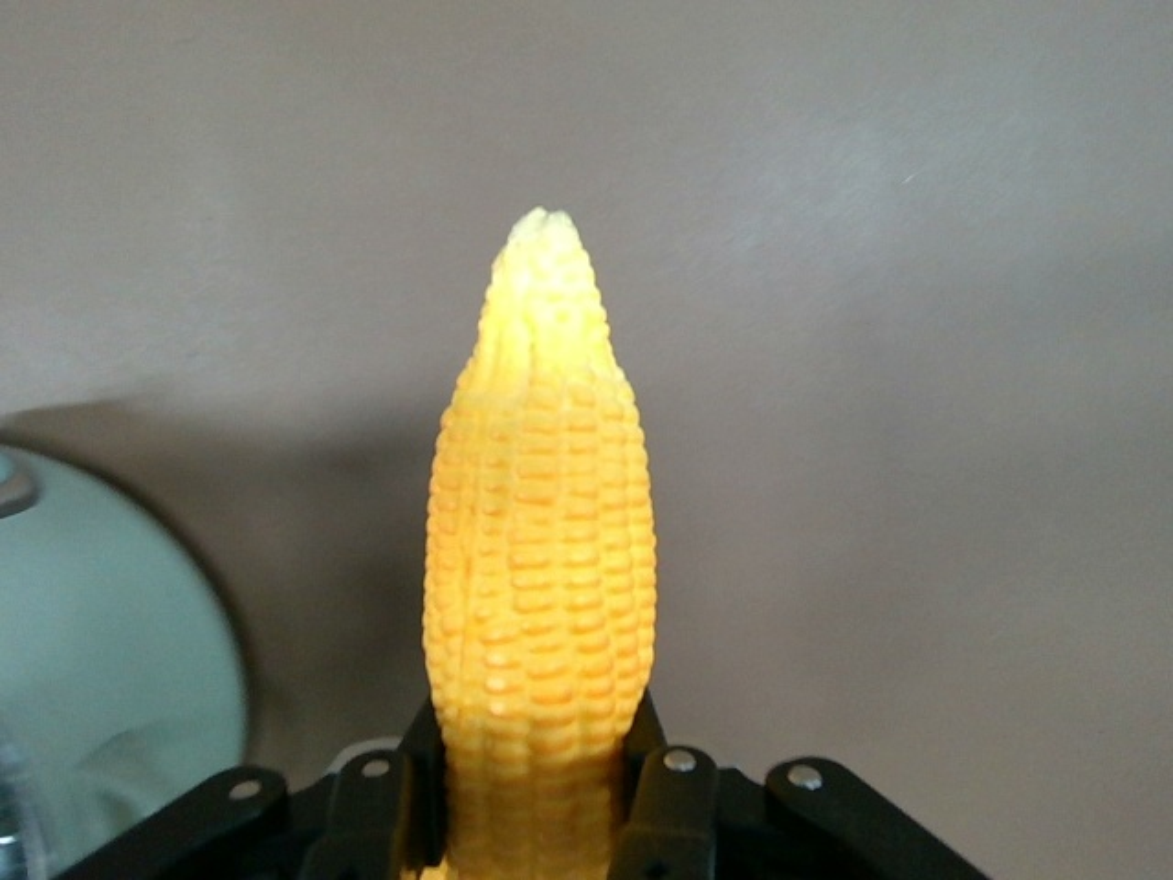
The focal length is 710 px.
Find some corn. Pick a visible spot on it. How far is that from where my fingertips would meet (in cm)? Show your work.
Where the fingertips would meet: at (544, 701), depth ≈ 16.4 cm
Corn: at (539, 582), depth ≈ 12.1 cm
Forward = object depth - fingertip depth = 12.1 - 16.4 = -4.3 cm
Right of the fingertips ≈ 0.2 cm
Down from the fingertips ≈ -3.6 cm
Distance = sqrt(forward^2 + right^2 + down^2) = sqrt((-4.3)^2 + 0.2^2 + (-3.6)^2) = 5.6 cm
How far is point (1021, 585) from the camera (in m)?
0.332
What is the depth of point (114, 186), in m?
0.316
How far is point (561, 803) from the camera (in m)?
0.120
